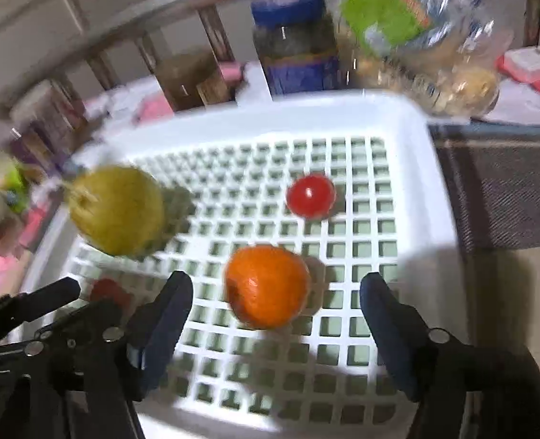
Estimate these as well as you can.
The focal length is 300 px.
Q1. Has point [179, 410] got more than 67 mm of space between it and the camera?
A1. Yes

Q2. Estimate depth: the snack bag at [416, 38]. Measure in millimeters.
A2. That's 190 mm.

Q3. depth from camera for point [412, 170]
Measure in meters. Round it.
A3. Roughly 0.17 m from the viewpoint.

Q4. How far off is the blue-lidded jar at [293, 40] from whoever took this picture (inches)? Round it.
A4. 8 in.

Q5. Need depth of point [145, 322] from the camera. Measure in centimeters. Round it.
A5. Maybe 8 cm.

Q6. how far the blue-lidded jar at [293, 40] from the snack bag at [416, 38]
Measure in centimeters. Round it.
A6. Around 11 cm.

